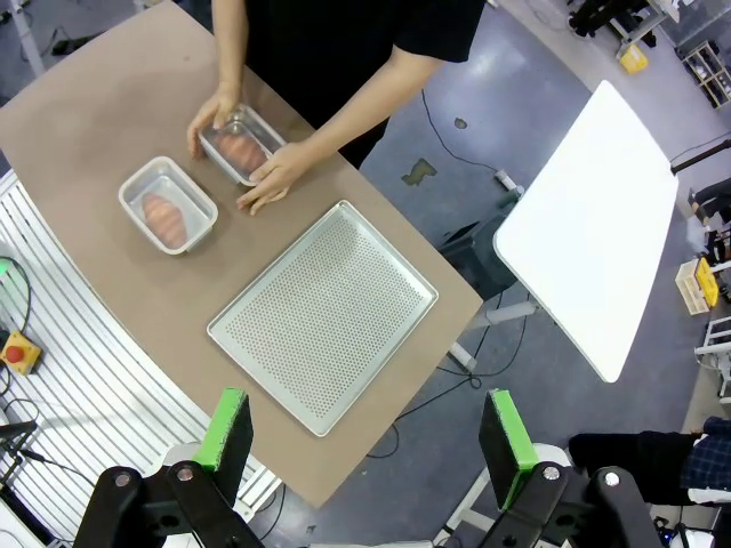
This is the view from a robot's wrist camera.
If someone looks at a mirrored copy of this photo, which side, left or right, should they search for the golden croissant-shaped bread near (242, 151)? right
If the image were rotated a full 360 degrees, which side would the golden croissant-shaped bread near (242, 151) be on, right or left? left
